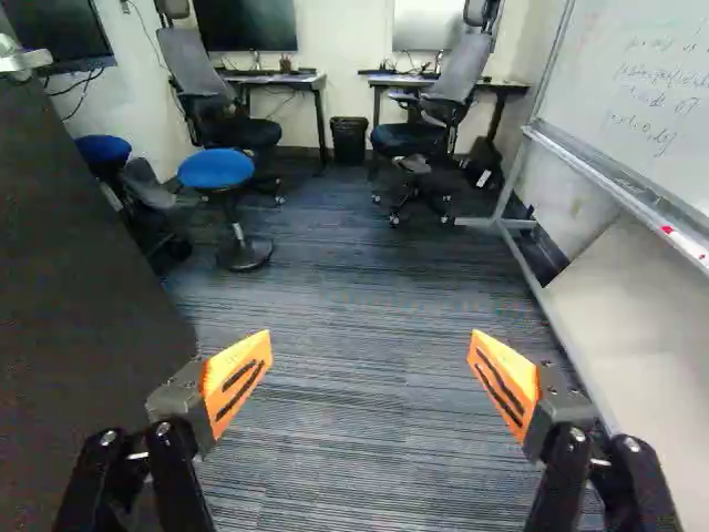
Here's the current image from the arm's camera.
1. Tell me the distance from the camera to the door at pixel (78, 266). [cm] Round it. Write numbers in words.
fifty-eight centimetres
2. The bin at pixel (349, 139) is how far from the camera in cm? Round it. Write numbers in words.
two hundred fifty-eight centimetres
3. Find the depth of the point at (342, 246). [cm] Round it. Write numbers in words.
one hundred sixty-seven centimetres
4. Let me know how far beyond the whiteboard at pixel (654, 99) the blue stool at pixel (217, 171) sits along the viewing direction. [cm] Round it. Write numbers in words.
forty-five centimetres
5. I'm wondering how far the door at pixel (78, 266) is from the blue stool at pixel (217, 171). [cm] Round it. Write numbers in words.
seventy-three centimetres
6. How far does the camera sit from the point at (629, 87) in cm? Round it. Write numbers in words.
eighty centimetres
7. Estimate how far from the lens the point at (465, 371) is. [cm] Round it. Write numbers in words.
one hundred six centimetres
